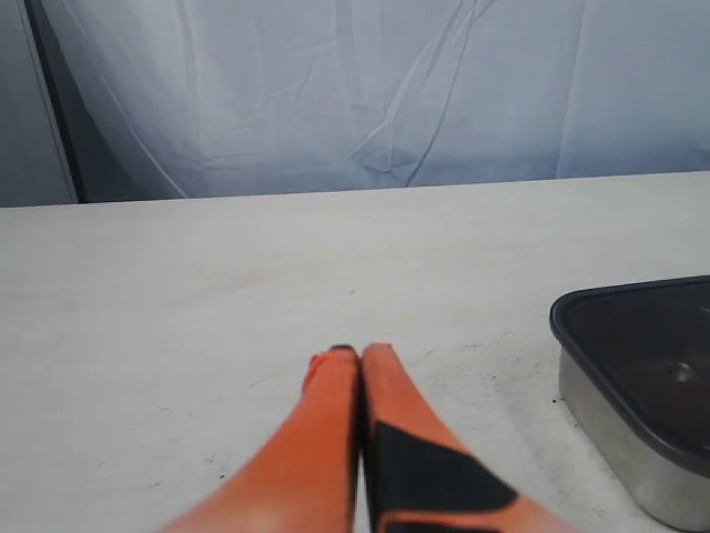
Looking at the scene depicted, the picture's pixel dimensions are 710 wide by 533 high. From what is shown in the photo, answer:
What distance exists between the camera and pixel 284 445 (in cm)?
7.8

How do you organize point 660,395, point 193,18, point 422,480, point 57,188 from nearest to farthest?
point 422,480 → point 660,395 → point 193,18 → point 57,188

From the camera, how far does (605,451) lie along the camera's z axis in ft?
1.069

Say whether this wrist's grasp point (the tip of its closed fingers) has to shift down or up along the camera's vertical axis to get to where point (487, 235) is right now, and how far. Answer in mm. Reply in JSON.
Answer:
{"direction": "up", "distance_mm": 38}

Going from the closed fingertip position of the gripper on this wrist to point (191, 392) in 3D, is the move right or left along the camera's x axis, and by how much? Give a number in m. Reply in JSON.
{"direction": "left", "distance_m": 0.114}

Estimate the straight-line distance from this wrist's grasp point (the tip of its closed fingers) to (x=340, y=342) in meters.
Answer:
0.309

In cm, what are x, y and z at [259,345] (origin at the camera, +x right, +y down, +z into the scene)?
(-7.3, 8.1, 42.2)

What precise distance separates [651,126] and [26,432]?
0.772 m

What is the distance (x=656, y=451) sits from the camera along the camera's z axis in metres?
0.272

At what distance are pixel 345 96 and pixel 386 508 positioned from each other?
65.0 cm

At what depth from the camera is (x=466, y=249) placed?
553 mm

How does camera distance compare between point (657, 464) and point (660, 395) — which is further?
point (660, 395)

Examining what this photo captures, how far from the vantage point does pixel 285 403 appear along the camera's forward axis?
1.211 feet

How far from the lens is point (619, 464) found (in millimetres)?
313

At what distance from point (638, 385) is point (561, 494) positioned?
11.6 centimetres

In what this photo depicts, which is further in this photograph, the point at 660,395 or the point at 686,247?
the point at 686,247

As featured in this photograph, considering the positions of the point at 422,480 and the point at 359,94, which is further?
the point at 359,94

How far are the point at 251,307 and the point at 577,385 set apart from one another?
0.261 metres

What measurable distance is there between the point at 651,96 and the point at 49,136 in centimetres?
78.6

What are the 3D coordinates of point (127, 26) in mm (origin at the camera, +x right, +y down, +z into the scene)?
(-253, -240, 617)

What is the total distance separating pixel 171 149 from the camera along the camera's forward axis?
2.257 feet

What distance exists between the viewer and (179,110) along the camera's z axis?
663 mm

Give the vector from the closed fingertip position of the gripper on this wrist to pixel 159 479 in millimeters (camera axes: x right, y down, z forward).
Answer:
(-114, 105, 200)

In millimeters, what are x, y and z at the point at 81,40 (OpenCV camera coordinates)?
(-312, -230, 634)

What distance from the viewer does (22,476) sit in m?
0.321

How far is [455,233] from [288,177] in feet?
0.810

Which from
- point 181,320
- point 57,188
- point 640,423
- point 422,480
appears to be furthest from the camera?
point 57,188
